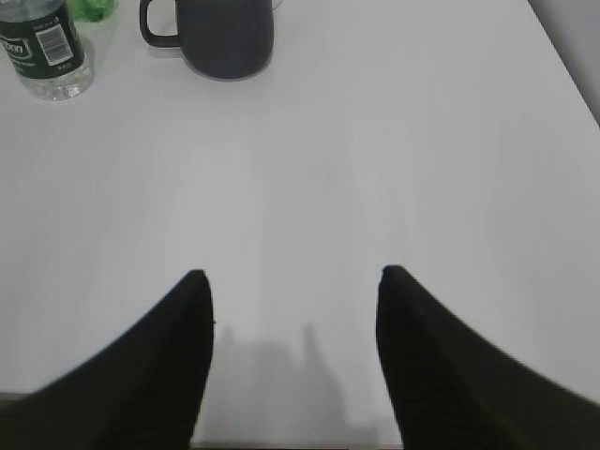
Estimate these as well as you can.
[INFO] range offset the spot at x=320, y=269 behind the spot at x=502, y=362: 23 cm
[INFO] d(the spot at x=320, y=269, the spot at x=502, y=362): 23 cm
[INFO] spatial distance the spot at x=280, y=260 to the spot at x=585, y=152: 27 cm
[INFO] the spot at x=585, y=152 vs the spot at x=280, y=260 closest: the spot at x=280, y=260
[INFO] camera range to the spot at x=421, y=124: 39 cm
[INFO] more remote of the spot at x=270, y=39 and the spot at x=568, y=373: the spot at x=270, y=39
[INFO] Distance (the spot at x=568, y=373, the spot at x=421, y=124): 21 cm
